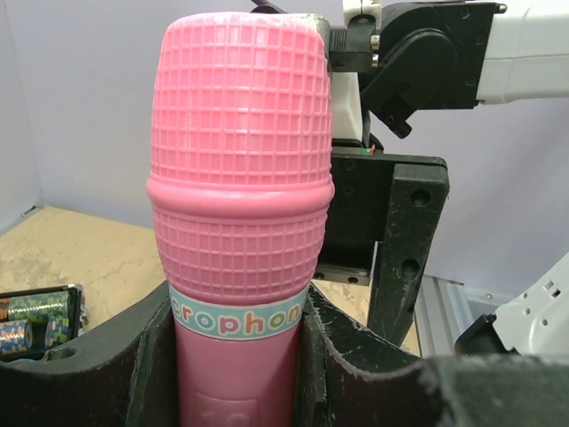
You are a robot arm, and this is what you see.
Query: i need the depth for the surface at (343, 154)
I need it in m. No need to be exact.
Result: 0.18
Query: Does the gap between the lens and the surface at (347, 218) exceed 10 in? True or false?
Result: False
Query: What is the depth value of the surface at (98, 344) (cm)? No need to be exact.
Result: 7
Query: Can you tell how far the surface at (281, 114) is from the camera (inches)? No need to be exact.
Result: 3
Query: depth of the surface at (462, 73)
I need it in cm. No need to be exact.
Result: 23
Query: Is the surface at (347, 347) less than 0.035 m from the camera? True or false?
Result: False
